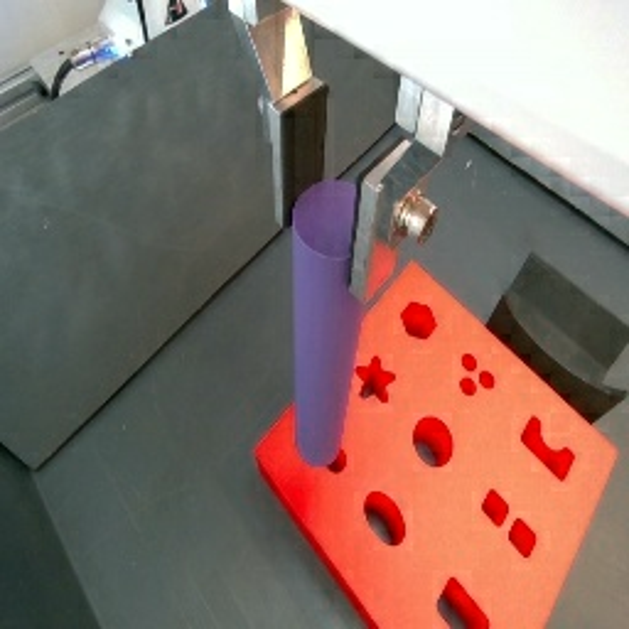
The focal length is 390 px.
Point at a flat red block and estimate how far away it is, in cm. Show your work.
Pixel: (468, 504)
Endpoints: (344, 587), (537, 378)
Apparent size = sqrt((537 - 344)^2 + (587 - 378)^2) = 284 px
True size: about 23.1 cm
Distance from the camera = focal length * true size / apparent size = 390 * 23.1 / 284 = 31.7 cm
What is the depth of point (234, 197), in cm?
46.1
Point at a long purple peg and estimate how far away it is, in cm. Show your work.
Pixel: (320, 332)
Endpoints: (293, 323), (359, 323)
Apparent size = 359 - 293 = 66 px
True size: about 3.1 cm
Distance from the camera = focal length * true size / apparent size = 390 * 3.1 / 66 = 18.3 cm
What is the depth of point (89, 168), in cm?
37.5
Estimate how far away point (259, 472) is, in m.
0.38
